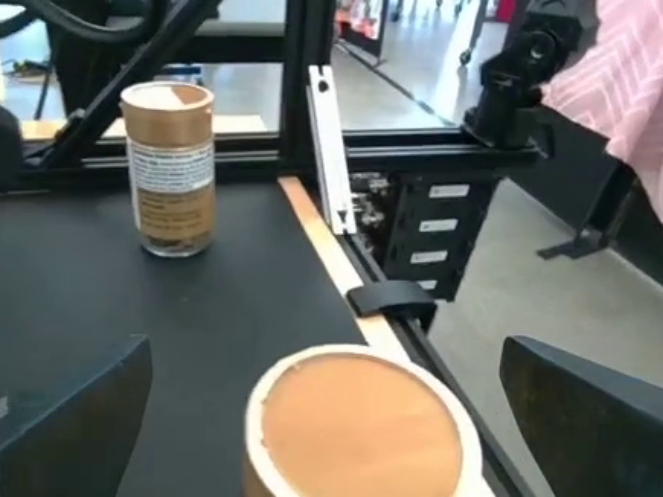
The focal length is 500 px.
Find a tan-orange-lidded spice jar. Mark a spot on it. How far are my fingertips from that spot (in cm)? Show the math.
Where the fingertips would meet: pixel (325, 366), depth ≈ 11.0 cm
Tan-orange-lidded spice jar: pixel (165, 107), depth ≈ 30.4 cm
Ahead = object depth - fingertip depth = 30.4 - 11.0 = 19.4 cm
Right of the fingertips ≈ -8.1 cm
Down from the fingertips ≈ -12.5 cm
Distance = √(ahead² + right² + down²) = √(19.4² + (-8.1)² + (-12.5)²) = 24.5 cm
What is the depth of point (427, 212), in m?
0.55
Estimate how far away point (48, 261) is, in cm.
35.3
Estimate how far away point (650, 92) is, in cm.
160.4
